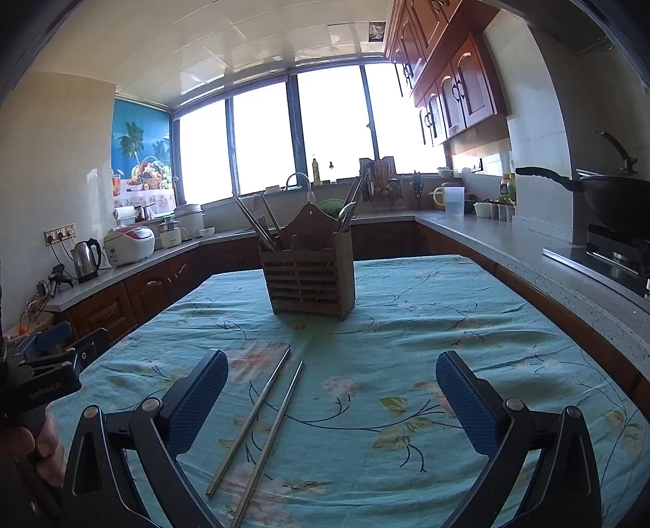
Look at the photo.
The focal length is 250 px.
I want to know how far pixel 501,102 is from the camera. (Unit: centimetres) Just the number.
59.4

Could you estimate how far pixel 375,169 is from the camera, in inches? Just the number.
71.5

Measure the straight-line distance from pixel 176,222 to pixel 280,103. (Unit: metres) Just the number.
1.497

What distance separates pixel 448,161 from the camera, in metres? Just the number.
1.963

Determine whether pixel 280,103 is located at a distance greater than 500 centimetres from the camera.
No

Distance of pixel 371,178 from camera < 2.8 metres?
Yes

